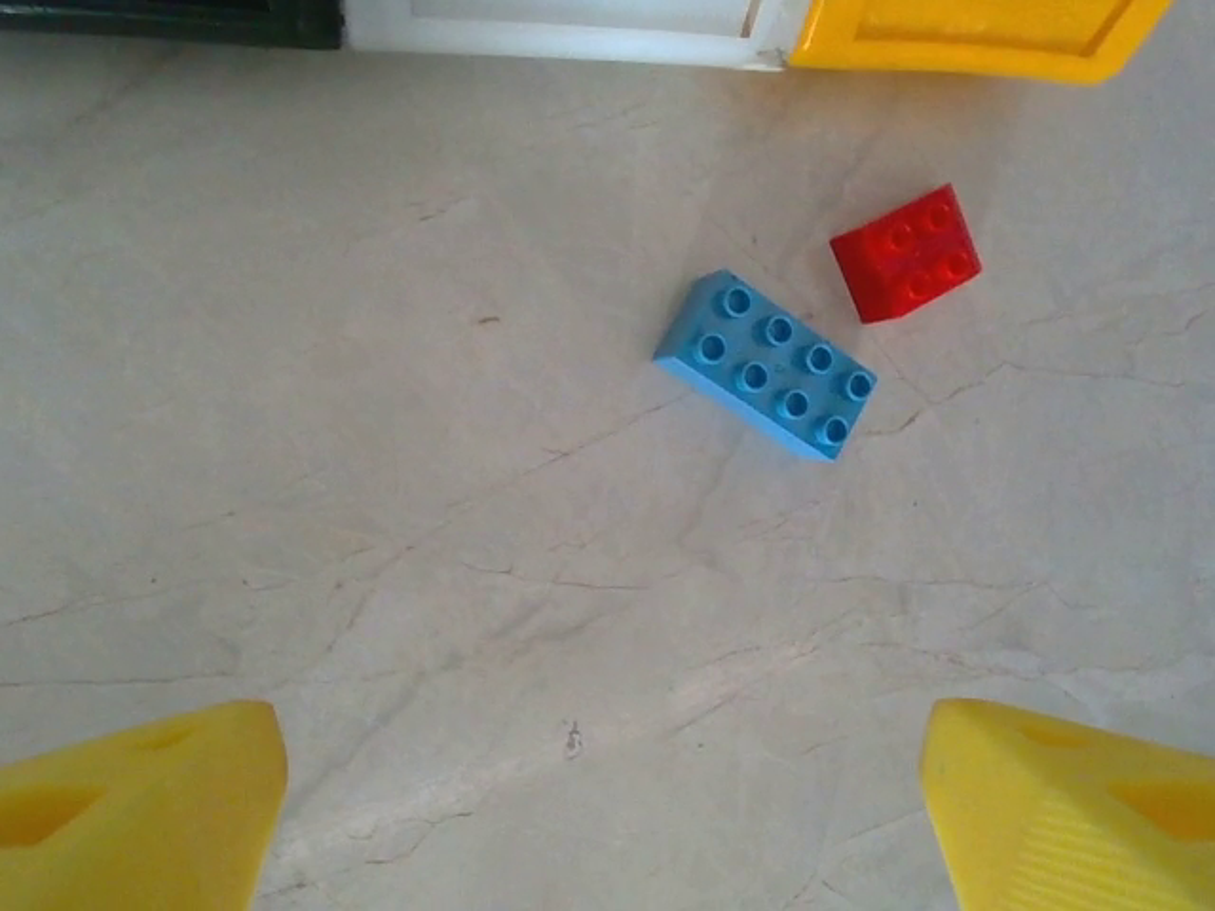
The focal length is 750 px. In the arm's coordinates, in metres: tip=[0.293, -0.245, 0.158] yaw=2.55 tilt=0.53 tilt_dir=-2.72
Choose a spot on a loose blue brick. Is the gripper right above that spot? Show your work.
Loose blue brick: at (767, 363)
Going straight down, the gripper lands at: (464, 571)
Gap right in the image ≈ 0.089 m
Gap up in the image ≈ 0.062 m
Image right, in the arm's axes = (cos(yaw), sin(yaw)) = (cos(2.55), sin(2.55)) = (-0.830, 0.558)
Image up, in the arm's axes = (-sin(yaw), cos(yaw)) = (-0.558, -0.830)
Move = gap right × image right + gap up × image up = 0.089 × (-0.830, 0.558) + 0.062 × (-0.558, -0.830) = (-0.108, -0.002) m
New position = tip + move = (0.293, -0.245) + (-0.108, -0.002) = (0.185, -0.247) m
Length of the move = √((-0.108)² + (-0.002)²) = 0.108 m
Lined up (within 0.02 m)? 0.108 ≥ 0.02, so no
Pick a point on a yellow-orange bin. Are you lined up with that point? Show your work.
Yellow-orange bin: at (950, 29)
Going straight down, the gripper lands at: (464, 571)
Gap right in the image ≈ 0.138 m
Gap up in the image ≈ 0.159 m
Image right, in the arm's axes = (cos(yaw), sin(yaw)) = (cos(2.55), sin(2.55)) = (-0.830, 0.558)
Image up, in the arm's axes = (-sin(yaw), cos(yaw)) = (-0.558, -0.830)
Move = gap right × image right + gap up × image up = 0.138 × (-0.830, 0.558) + 0.159 × (-0.558, -0.830) = (-0.203, -0.055) m
New position = tip + move = (0.293, -0.245) + (-0.203, -0.055) = (0.090, -0.300) m
Length of the move = √((-0.203)² + (-0.055)²) = 0.210 m
Lined up (within 0.02 m)? 0.210 ≥ 0.02, so no
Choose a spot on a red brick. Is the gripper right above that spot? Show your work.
Red brick: at (910, 255)
Going straight down, the gripper lands at: (464, 571)
Gap right in the image ≈ 0.139 m
Gap up in the image ≈ 0.097 m
Image right, in the arm's axes = (cos(yaw), sin(yaw)) = (cos(2.55), sin(2.55)) = (-0.830, 0.558)
Image up, in the arm's axes = (-sin(yaw), cos(yaw)) = (-0.558, -0.830)
Move = gap right × image right + gap up × image up = 0.139 × (-0.830, 0.558) + 0.097 × (-0.558, -0.830) = (-0.169, -0.003) m
New position = tip + move = (0.293, -0.245) + (-0.169, -0.003) = (0.124, -0.248) m
Length of the move = √((-0.169)² + (-0.003)²) = 0.169 m
Lined up (within 0.02 m)? 0.169 ≥ 0.02, so no
